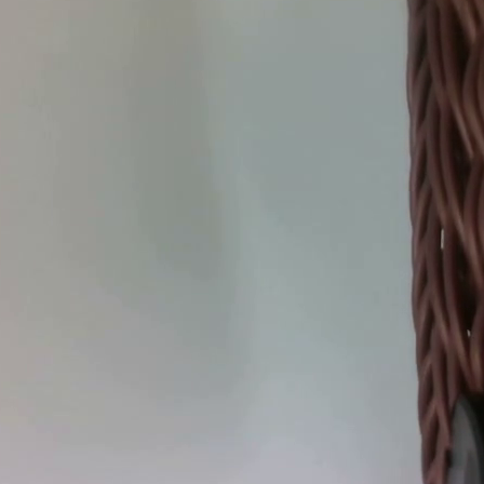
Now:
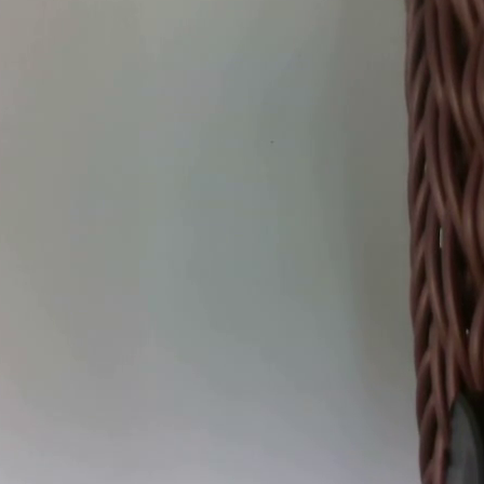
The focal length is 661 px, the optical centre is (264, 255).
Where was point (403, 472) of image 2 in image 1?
out of view
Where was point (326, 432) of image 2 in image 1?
out of view
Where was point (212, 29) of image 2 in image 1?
[138, 474]
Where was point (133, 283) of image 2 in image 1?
out of view
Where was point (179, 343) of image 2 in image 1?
out of view
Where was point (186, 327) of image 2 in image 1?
out of view
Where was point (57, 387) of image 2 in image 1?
out of view
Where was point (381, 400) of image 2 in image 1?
out of view
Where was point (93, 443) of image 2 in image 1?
out of view
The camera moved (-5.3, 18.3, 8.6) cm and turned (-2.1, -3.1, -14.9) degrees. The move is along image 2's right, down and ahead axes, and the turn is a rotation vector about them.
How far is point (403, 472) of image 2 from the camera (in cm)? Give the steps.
Same point in image 1: out of view, so can't triangulate
Estimated depth ≈ 31.5 cm
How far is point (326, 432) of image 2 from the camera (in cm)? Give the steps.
Same point in image 1: out of view, so can't triangulate
Estimated depth ≈ 30.0 cm
